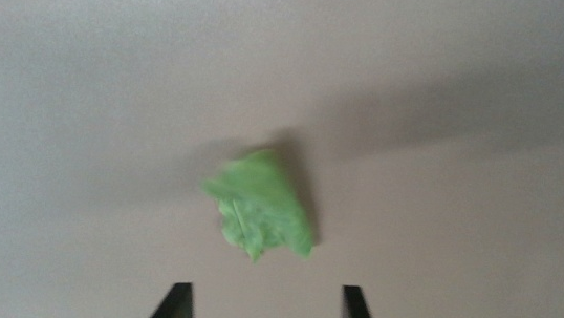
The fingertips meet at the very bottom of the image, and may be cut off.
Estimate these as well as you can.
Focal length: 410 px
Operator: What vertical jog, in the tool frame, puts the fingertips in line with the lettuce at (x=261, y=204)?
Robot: 19 millimetres up
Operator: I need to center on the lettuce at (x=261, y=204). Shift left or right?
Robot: left
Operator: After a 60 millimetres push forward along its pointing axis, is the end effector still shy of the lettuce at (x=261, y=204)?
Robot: yes
